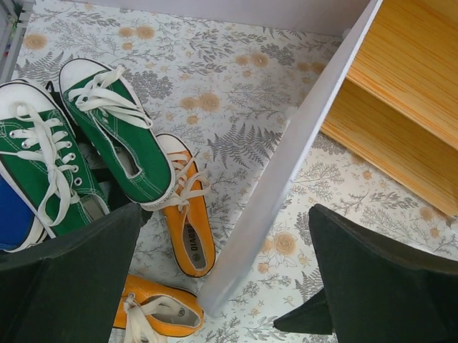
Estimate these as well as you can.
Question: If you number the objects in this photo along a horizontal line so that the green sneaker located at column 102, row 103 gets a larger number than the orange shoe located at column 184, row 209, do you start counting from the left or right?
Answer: right

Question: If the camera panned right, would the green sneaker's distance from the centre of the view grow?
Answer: yes

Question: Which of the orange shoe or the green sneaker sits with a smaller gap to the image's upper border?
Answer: the green sneaker

